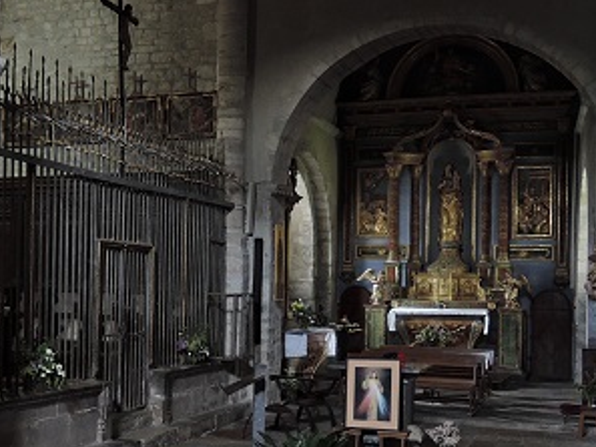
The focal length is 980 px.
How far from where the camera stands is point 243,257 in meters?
13.1

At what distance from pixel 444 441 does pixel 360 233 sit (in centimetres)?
1267

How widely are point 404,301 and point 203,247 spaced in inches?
298

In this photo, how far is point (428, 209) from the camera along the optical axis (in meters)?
19.7

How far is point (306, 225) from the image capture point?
20170 mm

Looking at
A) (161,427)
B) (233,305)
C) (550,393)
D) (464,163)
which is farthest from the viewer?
(464,163)

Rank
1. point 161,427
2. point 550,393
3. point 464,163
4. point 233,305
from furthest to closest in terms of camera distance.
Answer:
point 464,163 → point 550,393 → point 233,305 → point 161,427

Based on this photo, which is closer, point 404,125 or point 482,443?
point 482,443

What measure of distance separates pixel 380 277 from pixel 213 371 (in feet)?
25.8

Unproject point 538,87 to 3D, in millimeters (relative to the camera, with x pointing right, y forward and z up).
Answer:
(4431, 19517, 2531)

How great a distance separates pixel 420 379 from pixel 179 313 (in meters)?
3.90

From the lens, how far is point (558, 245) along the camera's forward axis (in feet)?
61.7

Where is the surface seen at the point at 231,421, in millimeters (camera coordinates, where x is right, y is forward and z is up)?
(-812, 12013, -2449)

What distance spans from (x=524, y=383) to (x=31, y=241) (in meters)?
11.6

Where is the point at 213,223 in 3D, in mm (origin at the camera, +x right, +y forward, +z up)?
(-1096, 12730, 0)

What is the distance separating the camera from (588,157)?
55.4 ft

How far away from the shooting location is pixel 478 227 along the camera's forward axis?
19.4m

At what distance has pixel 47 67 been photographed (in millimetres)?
15308

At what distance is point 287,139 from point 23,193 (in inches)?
218

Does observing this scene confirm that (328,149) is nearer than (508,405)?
No

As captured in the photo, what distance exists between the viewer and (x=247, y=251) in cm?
1320

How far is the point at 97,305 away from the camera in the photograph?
9.43 m

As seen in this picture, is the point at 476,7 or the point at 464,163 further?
the point at 464,163
